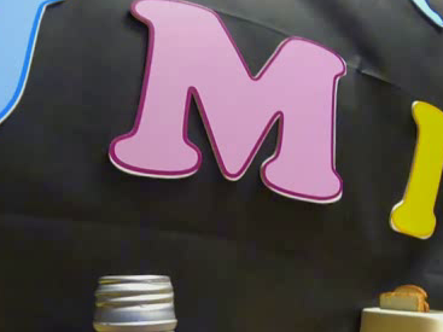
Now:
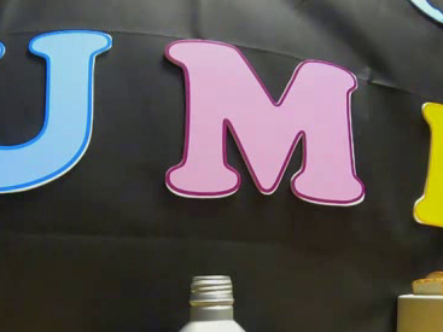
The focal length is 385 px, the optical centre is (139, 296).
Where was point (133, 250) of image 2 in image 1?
[59, 236]
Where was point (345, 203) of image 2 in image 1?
[320, 199]
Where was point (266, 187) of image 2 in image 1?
[231, 172]
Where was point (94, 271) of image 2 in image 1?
[9, 259]
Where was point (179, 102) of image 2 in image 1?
[138, 62]
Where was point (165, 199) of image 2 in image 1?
[107, 175]
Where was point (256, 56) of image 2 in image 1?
[236, 24]
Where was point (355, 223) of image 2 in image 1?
[326, 224]
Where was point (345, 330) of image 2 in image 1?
out of view
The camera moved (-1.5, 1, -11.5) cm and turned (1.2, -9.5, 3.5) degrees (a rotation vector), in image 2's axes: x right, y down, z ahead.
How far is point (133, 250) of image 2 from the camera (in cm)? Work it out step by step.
In image 1: (59, 236)
Lens distortion: too large to triangulate
Depth by eye ≈ 58.0 cm
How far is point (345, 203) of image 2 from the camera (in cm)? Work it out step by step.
In image 1: (320, 199)
Lens distortion: too large to triangulate
Depth by eye ≈ 58.9 cm
